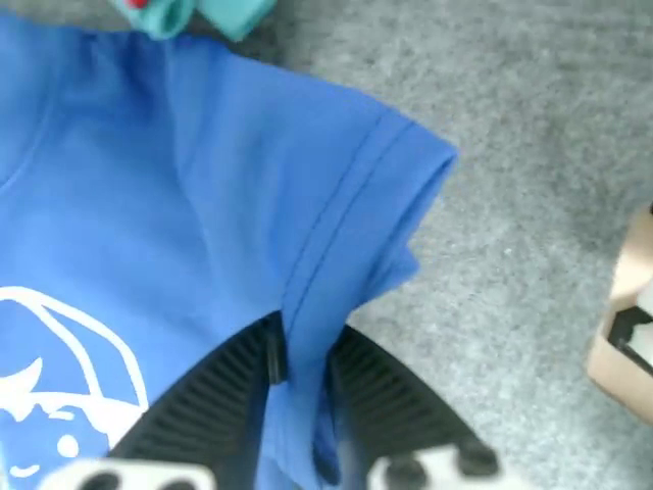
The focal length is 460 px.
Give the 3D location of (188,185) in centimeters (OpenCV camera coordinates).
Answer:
(-4.7, -2.1, 16.0)

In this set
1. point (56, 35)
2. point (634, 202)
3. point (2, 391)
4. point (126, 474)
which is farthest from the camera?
point (2, 391)

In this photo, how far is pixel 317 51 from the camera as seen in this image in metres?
0.161

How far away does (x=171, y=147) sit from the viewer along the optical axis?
15.8 centimetres

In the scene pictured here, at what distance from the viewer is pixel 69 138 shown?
0.507 feet

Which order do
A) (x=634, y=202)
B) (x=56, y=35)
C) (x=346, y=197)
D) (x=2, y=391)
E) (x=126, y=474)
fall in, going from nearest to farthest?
1. (x=126, y=474)
2. (x=346, y=197)
3. (x=56, y=35)
4. (x=634, y=202)
5. (x=2, y=391)

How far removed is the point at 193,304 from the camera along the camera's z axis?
177mm

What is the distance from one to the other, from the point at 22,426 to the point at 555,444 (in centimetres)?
23.8

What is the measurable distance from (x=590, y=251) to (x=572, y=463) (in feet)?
0.332

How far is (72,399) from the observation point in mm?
203

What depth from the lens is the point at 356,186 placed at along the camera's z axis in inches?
4.40

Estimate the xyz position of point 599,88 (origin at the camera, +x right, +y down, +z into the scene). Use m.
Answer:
(0.095, -0.055, 0.160)

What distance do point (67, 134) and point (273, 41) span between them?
0.076 meters

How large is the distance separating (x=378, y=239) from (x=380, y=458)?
0.052 metres

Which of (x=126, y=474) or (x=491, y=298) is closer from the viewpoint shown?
(x=126, y=474)

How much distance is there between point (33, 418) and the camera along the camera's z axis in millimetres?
206

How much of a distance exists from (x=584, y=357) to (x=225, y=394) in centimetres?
16.0

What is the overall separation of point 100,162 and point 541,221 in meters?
0.161

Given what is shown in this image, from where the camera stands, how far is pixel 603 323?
18.6 cm

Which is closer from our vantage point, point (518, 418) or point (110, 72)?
point (110, 72)

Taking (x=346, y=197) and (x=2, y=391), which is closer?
(x=346, y=197)

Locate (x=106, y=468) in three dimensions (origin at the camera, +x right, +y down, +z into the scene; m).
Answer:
(-0.034, 0.035, 0.072)

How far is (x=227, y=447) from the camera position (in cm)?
8.3
